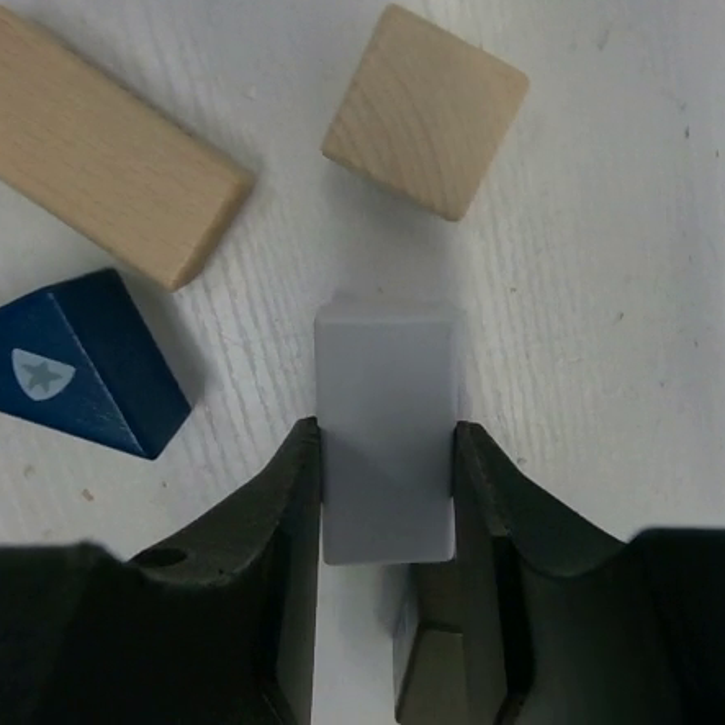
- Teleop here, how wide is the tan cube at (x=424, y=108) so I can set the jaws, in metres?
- 0.030 m
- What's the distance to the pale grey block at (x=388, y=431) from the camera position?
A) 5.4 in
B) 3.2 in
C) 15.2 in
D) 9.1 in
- A
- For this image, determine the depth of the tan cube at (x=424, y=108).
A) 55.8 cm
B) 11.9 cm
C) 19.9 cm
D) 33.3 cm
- B
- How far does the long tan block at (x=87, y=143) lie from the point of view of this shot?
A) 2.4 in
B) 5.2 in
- B
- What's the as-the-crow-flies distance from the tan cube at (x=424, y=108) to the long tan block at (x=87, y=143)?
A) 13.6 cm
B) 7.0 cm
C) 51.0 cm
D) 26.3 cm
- B
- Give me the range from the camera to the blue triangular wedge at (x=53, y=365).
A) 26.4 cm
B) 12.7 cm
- B
